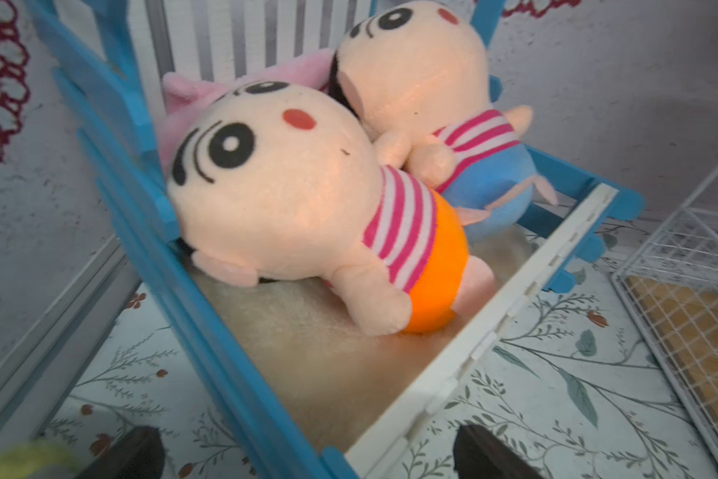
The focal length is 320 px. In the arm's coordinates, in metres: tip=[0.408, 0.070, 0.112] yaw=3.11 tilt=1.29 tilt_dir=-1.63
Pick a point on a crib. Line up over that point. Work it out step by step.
Crib: at (214, 39)
Going straight down, the gripper lands at: (315, 449)
Gap right in the image ≈ -0.078 m
Gap up in the image ≈ 0.245 m
Image right, in the arm's axes = (cos(yaw), sin(yaw)) = (cos(3.11), sin(3.11)) = (-1.000, 0.032)
Image up, in the arm's axes = (-sin(yaw), cos(yaw)) = (-0.032, -1.000)
Move = gap right * image right + gap up * image up = -0.078 * (-1.000, 0.032) + 0.245 * (-0.032, -1.000) = (0.070, -0.247) m
Target = tip + move = (0.408, 0.070) + (0.070, -0.247) = (0.478, -0.177) m
Distance to move = sqrt(0.070^2 + (-0.247)^2) = 0.257 m
Lined up already (within 0.02 m)? 0.257 >= 0.02, so no
